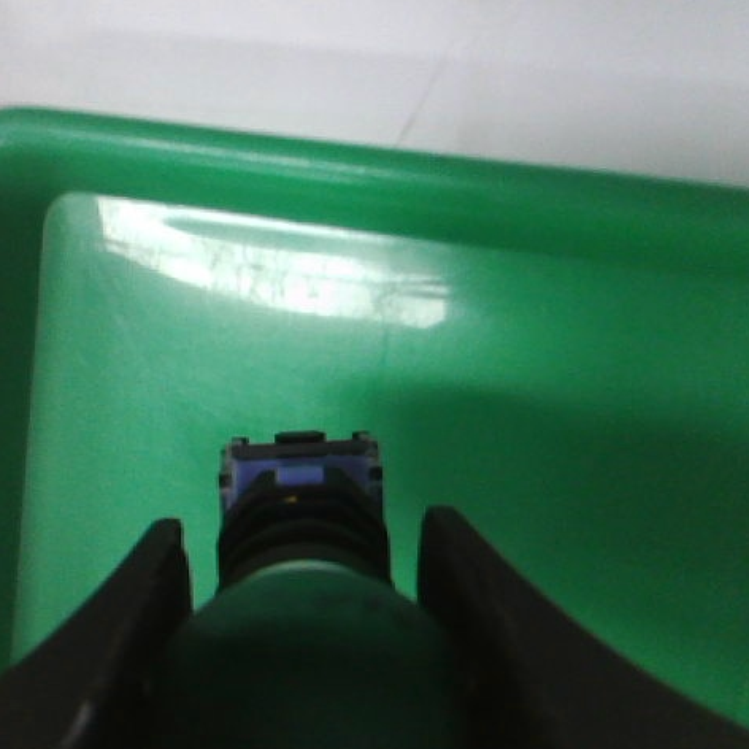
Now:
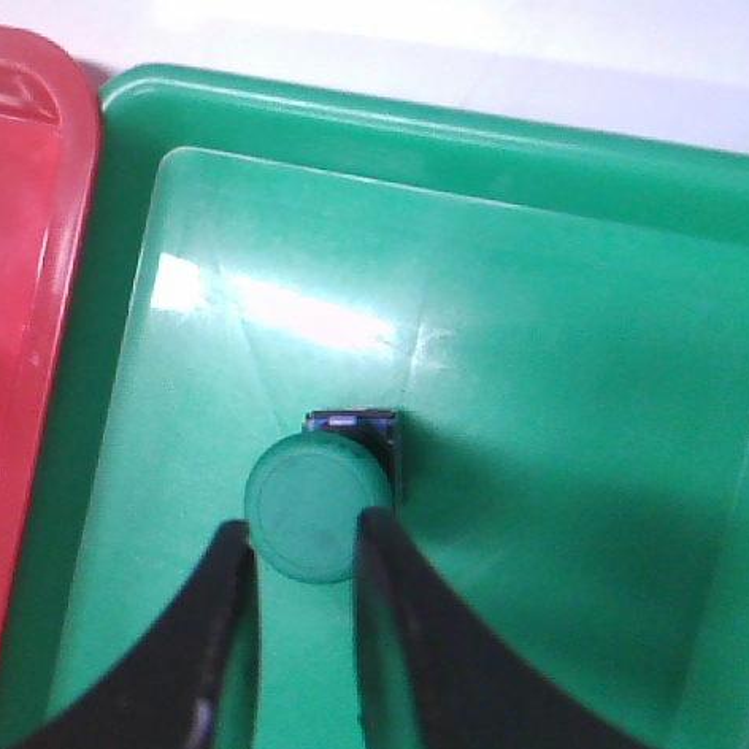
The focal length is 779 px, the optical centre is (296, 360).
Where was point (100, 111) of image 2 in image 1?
out of view
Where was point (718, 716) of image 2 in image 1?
out of view
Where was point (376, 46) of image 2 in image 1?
[294, 50]
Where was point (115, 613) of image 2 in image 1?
hidden
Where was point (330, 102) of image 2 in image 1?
[238, 144]
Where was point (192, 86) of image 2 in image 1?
[65, 129]
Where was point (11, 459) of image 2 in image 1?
out of view
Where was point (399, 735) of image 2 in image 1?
on the gripper
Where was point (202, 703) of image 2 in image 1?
on the gripper
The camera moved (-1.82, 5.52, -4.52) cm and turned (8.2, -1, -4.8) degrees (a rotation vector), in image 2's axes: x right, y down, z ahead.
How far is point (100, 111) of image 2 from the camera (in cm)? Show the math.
In image 1: out of view, so can't triangulate
Depth ≈ 25.9 cm
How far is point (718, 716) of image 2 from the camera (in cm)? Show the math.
In image 1: out of view, so can't triangulate
Depth ≈ 23.3 cm
